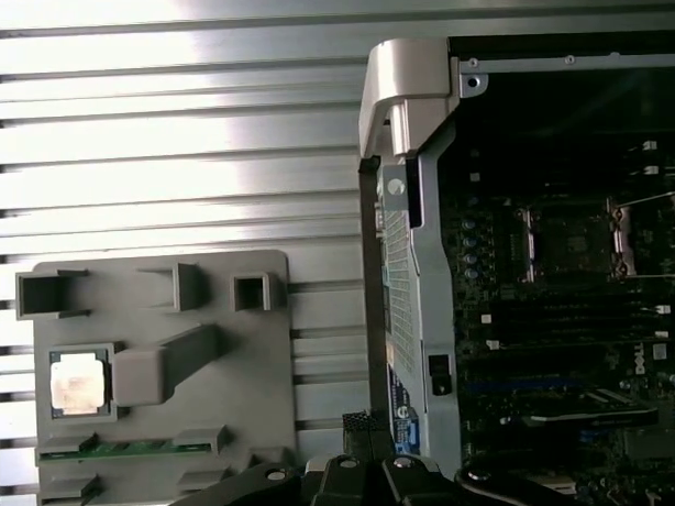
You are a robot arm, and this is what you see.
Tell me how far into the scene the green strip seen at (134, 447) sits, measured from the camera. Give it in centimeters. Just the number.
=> 35.3
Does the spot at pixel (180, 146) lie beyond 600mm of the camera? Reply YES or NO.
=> NO
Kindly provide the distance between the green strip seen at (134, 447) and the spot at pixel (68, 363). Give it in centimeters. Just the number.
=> 8.8
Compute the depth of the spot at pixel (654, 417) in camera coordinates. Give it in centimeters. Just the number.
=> 29.5
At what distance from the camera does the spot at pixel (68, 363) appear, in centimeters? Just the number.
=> 35.5
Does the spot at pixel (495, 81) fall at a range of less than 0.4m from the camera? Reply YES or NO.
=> YES
